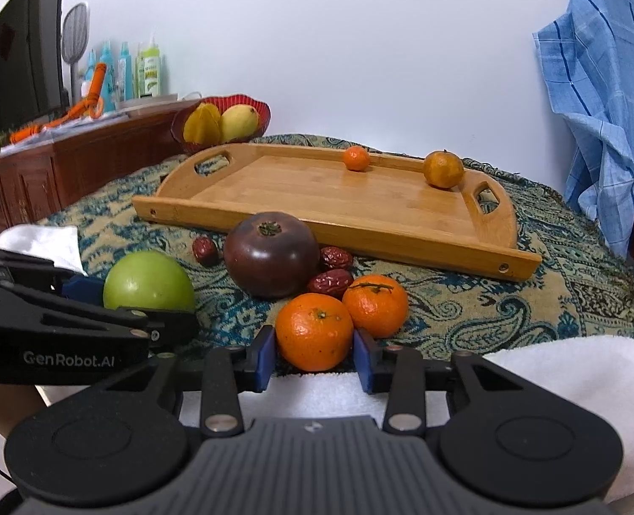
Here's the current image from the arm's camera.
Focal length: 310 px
Input: depth from camera for the point at [169, 393]
Answer in cm. Use a full sentence.
Output: From where the picture was taken, the point at [169, 393] is about 7.1 cm away.
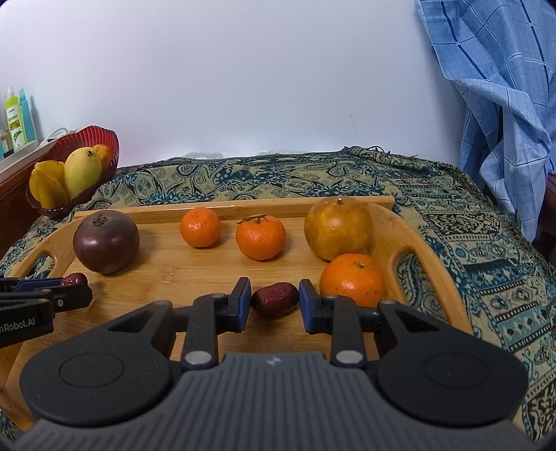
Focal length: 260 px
Input: depth from camera for the point at [336, 174]
Answer in cm. Use a full sentence.
Output: From where the picture was taken, the point at [336, 174] is about 37.1 cm away.
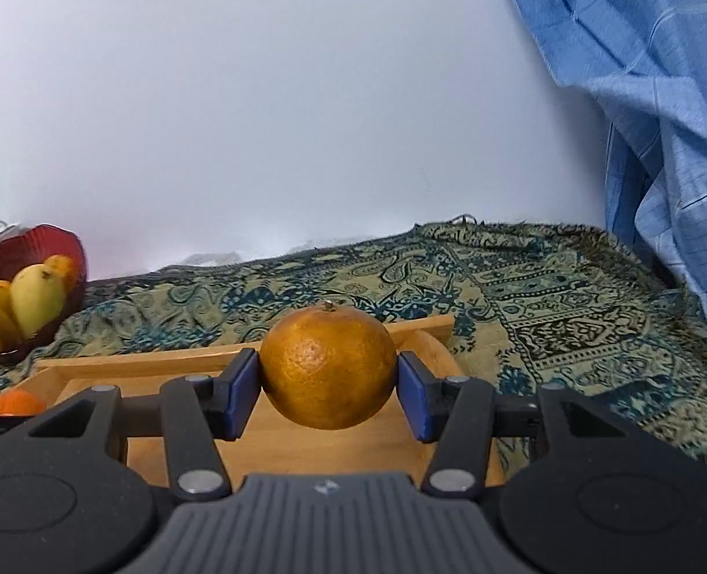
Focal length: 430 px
Input: depth from camera for the point at [334, 68]
Answer in cm. Use a full sentence.
Output: From where the picture was taken, the point at [334, 68] is about 52.4 cm away.
